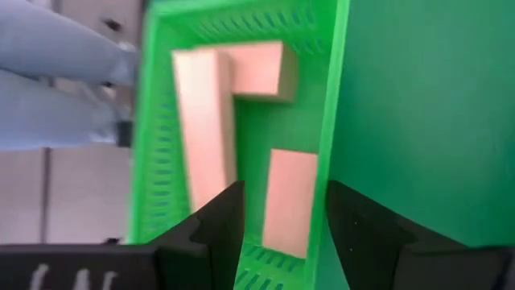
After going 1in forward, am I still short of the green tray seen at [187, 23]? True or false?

True

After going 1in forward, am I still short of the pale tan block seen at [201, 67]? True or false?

True

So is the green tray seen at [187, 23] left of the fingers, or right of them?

Left

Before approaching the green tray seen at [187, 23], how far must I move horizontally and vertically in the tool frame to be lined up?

Left by 2.1in; up by 2.8in

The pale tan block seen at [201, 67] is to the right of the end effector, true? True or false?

False

